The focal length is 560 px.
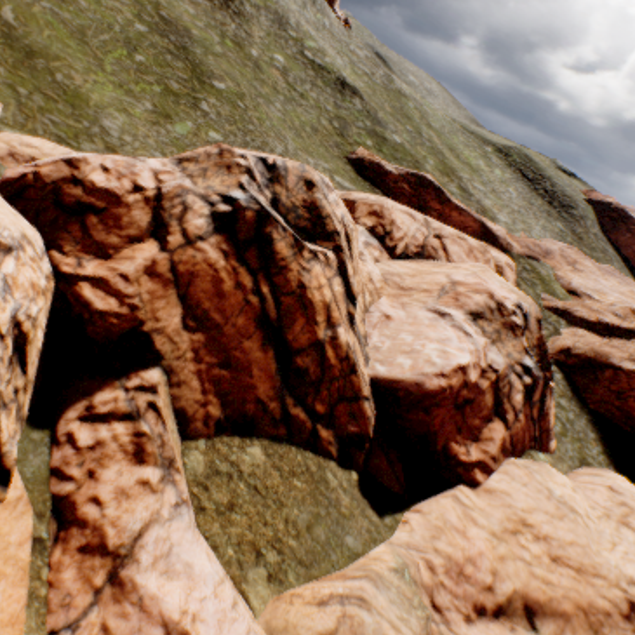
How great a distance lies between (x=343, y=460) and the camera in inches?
928

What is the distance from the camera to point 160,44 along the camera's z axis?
3764 cm

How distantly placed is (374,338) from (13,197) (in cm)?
1761

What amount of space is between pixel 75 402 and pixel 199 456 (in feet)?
15.1

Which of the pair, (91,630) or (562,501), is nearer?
(91,630)

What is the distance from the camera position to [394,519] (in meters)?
23.7

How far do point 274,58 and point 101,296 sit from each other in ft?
132

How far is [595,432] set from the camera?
40020mm

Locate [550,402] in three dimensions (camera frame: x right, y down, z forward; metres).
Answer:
(12.62, 4.29, 32.61)

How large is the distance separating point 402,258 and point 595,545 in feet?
59.6

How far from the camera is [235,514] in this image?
19.1 metres

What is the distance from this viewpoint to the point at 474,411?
89.1 ft

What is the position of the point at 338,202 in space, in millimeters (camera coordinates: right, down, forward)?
(984, -5801, 26995)

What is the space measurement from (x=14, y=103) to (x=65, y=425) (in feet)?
54.1

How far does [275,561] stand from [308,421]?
529 cm

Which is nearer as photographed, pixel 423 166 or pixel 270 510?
pixel 270 510

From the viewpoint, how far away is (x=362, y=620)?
1738 centimetres

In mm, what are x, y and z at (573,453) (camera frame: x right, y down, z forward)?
(15265, 7736, 36570)

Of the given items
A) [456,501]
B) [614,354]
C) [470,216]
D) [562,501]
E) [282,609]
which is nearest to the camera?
[282,609]

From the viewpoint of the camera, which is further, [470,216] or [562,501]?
[470,216]

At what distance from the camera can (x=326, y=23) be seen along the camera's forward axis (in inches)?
2604

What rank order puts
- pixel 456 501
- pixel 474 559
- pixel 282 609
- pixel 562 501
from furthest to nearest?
pixel 562 501 > pixel 456 501 > pixel 474 559 > pixel 282 609

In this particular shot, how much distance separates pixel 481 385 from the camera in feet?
89.9
